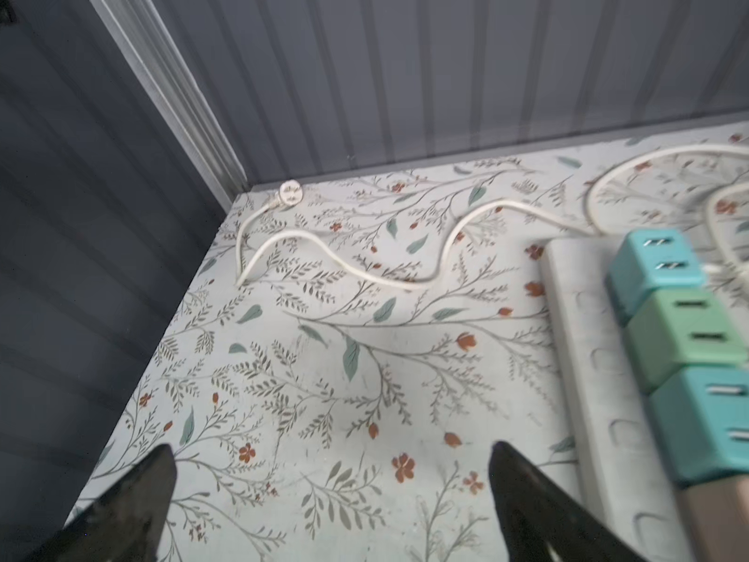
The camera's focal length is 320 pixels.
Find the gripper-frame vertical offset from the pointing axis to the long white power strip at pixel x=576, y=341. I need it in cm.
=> down: 4.0
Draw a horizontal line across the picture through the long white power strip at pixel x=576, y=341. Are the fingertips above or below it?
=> below
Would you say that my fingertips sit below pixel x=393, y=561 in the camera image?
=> no
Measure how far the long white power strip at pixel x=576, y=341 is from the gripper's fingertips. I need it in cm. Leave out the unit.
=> 19.9
